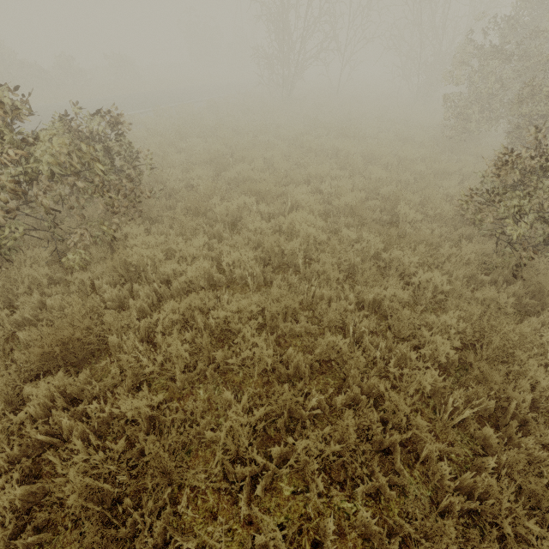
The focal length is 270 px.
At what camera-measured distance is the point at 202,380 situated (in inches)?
136

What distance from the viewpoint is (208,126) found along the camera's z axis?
1230 cm

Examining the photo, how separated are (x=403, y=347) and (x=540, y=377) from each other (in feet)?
4.72

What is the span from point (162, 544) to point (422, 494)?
7.68 feet

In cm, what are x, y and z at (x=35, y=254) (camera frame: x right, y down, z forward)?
(-441, -37, 506)

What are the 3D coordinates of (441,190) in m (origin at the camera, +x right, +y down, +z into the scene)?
(4.50, -2.28, 7.41)

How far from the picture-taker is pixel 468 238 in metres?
5.92

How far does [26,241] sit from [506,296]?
27.6ft

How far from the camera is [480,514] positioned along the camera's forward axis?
247 cm

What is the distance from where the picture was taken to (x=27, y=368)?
10.6 feet

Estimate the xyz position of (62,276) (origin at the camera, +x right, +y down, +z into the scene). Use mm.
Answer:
(-3707, 37, 4793)

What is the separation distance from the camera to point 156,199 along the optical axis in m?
6.88

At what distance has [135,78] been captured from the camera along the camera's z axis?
30609 millimetres

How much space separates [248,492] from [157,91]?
29667 millimetres

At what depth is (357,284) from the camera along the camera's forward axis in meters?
4.52

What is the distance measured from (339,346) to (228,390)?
58.3 inches

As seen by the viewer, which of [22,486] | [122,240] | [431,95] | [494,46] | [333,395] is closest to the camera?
[22,486]

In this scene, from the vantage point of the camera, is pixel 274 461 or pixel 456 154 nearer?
pixel 274 461

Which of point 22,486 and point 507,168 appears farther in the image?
point 507,168

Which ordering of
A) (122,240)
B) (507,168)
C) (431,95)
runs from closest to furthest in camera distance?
(507,168) < (122,240) < (431,95)

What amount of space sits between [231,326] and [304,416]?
4.99ft

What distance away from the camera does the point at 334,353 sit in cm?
362

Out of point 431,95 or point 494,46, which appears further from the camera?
point 431,95
